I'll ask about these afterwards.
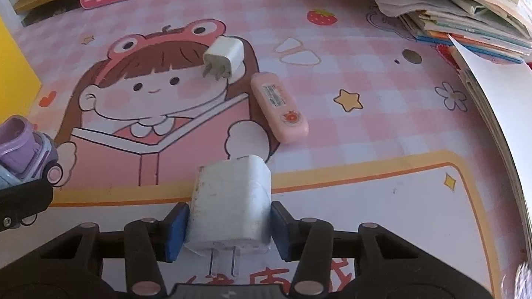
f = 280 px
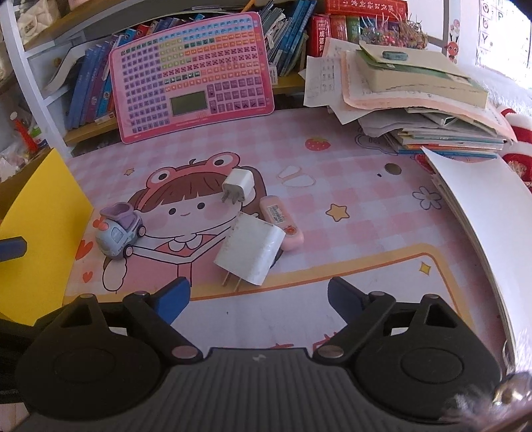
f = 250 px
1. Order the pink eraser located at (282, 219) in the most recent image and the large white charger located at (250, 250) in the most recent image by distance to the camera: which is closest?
large white charger
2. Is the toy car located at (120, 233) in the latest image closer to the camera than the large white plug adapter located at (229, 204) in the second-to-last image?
no
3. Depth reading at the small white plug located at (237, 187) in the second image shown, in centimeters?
27.2
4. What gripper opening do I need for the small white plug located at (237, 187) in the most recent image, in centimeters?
3.7
